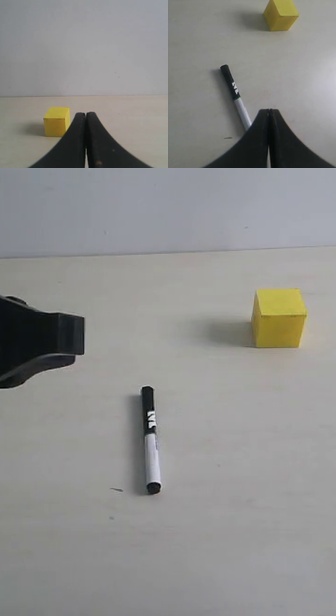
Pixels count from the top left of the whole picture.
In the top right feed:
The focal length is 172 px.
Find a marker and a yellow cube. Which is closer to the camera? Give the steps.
Marker: at (235, 97), depth ≈ 33.4 cm
Yellow cube: at (280, 15), depth ≈ 41.5 cm
Depths: 33.4 < 41.5
Closer to the camera: marker
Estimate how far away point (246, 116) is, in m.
0.326
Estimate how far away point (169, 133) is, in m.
0.276
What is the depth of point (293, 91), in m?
0.400
